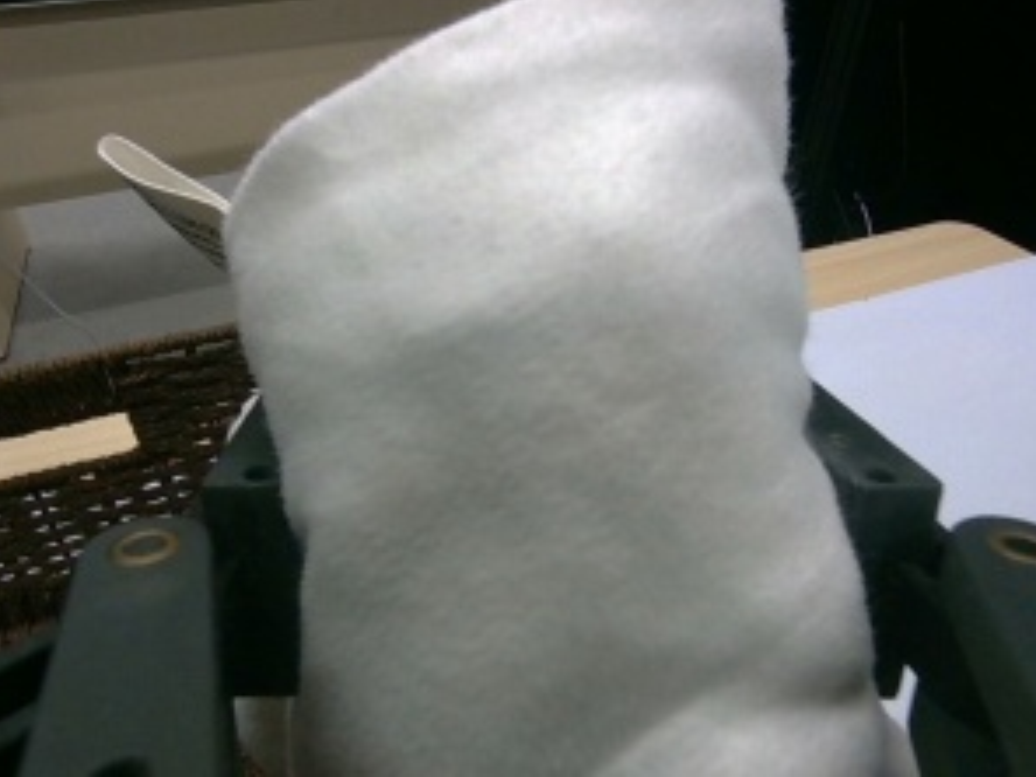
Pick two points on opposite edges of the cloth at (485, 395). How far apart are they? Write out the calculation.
Real size ≈ 4.7 cm
Edges: (272, 425), (799, 352)
Size in the image = sqrt((799 - 272)^2 + (425 - 352)^2) = 532 px
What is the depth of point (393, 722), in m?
0.064
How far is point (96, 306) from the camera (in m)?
1.873
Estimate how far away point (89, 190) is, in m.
1.556
